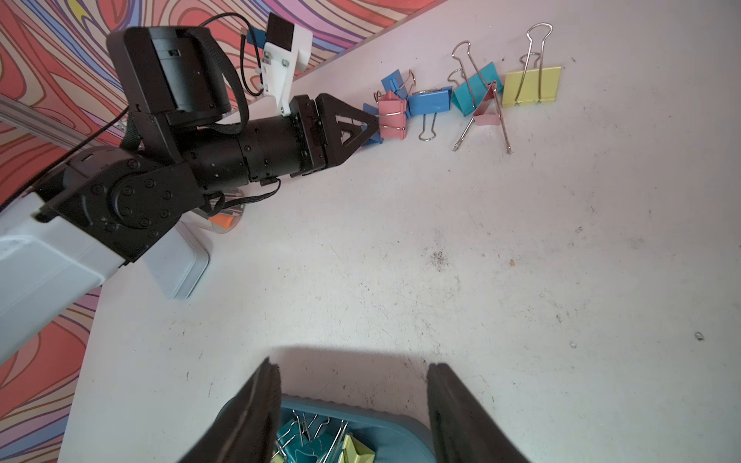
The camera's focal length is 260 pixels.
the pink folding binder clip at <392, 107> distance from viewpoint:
13.1 in.
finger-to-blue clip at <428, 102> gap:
13.1 in.
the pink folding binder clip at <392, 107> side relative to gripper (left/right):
Right.
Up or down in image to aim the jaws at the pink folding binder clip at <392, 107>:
Up.
